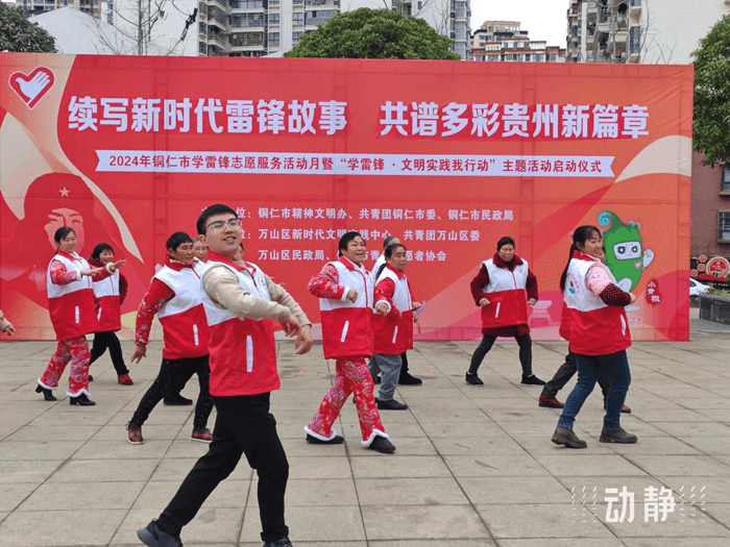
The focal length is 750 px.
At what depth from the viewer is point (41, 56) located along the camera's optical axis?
1113cm

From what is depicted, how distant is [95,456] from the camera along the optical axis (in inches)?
207

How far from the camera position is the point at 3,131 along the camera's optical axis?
1118cm

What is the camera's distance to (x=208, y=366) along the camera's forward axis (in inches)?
231

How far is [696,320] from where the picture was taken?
1548cm

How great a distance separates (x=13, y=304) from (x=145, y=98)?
3672 millimetres

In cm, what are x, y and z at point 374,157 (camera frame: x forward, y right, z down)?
(1145, 15, -177)

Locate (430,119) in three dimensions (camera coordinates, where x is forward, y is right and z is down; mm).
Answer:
(11453, 994, -2354)

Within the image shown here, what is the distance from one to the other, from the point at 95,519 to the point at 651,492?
10.4 feet

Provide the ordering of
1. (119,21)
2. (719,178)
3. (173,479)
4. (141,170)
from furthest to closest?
1. (119,21)
2. (719,178)
3. (141,170)
4. (173,479)

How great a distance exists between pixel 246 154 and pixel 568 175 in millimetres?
4943

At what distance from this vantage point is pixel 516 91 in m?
11.6

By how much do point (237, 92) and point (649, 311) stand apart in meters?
7.17

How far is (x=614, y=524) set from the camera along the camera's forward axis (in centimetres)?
393

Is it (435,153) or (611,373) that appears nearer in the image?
(611,373)

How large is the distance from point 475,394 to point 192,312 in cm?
322

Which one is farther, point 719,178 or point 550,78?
point 719,178

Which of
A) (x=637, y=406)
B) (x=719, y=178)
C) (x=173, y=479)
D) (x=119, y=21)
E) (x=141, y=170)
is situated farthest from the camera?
(x=119, y=21)

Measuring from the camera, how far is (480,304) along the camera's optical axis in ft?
26.5

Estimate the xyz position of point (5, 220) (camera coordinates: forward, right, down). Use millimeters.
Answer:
(11164, -5341, -791)

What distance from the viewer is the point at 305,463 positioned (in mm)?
5129

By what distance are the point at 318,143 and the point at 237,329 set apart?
821 centimetres

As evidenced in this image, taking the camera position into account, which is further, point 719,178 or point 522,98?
point 719,178
